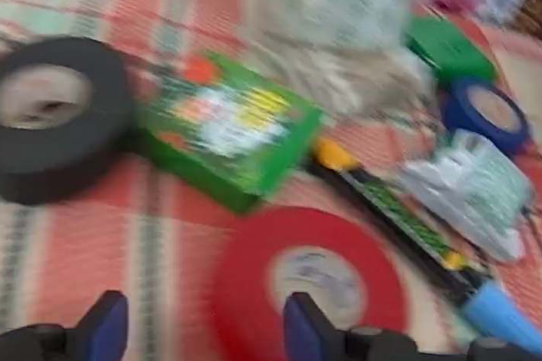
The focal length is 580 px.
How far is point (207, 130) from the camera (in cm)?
23.0
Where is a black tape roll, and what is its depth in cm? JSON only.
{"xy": [43, 117], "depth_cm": 20.6}
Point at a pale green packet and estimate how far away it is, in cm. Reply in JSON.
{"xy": [472, 189], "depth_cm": 23.1}
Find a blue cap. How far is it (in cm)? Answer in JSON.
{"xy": [505, 319], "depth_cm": 19.9}
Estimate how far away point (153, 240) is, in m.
0.210
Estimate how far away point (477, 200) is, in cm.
23.1
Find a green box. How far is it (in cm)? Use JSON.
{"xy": [230, 131], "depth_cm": 23.1}
